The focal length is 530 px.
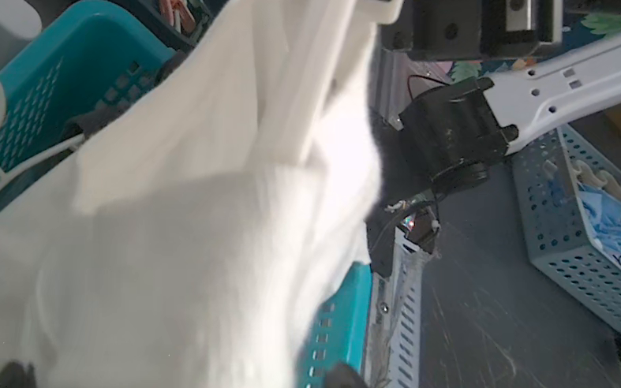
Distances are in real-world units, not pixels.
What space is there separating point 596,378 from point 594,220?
0.183 meters

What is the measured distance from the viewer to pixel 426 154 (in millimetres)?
521

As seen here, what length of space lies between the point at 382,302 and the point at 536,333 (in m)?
0.281

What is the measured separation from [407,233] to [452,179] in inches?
5.30

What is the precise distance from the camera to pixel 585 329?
85.6 centimetres

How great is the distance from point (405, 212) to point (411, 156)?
73 millimetres

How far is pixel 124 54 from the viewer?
310 millimetres

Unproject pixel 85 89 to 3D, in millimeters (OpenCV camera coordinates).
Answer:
(-148, -63, 323)

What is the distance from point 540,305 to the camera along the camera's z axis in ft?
2.604

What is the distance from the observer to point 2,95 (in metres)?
0.223

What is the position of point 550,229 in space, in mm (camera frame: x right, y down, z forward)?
(305, 34, 820)

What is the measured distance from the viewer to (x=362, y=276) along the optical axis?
0.386 meters

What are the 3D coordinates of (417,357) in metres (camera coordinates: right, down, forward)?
(0.091, 0.139, 0.574)

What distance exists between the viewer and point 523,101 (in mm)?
510

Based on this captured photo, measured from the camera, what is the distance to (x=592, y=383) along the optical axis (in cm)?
80.2

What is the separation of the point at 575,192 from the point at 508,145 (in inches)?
13.70

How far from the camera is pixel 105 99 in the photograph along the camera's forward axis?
32.7 cm

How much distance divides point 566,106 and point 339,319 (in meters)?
0.281
